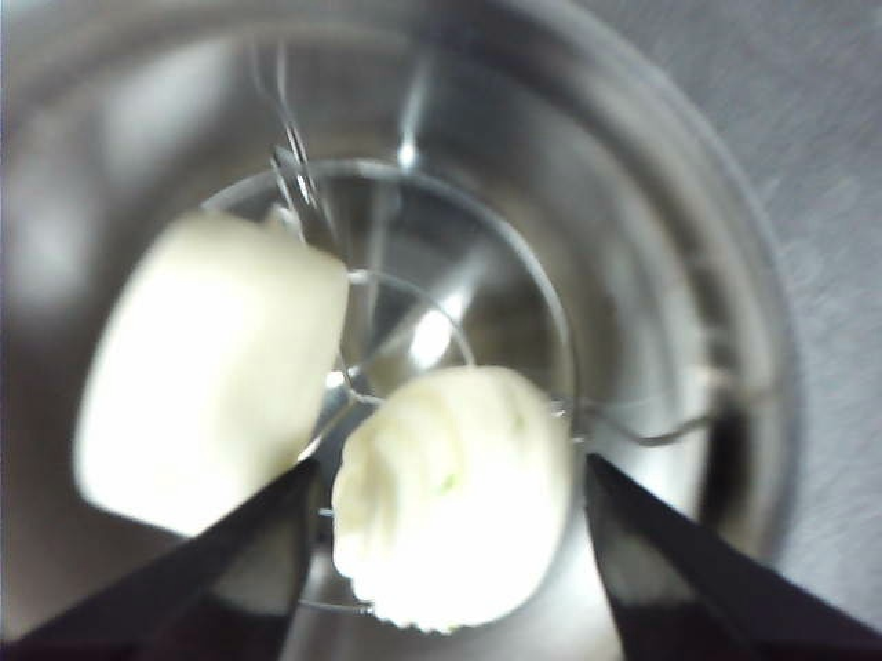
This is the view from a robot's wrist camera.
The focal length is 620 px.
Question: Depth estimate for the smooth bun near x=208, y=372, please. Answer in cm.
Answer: Maybe 10.8cm.

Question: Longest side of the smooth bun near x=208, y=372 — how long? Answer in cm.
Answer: That's around 5.8cm.

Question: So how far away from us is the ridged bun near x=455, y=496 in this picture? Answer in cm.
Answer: 11.7cm.

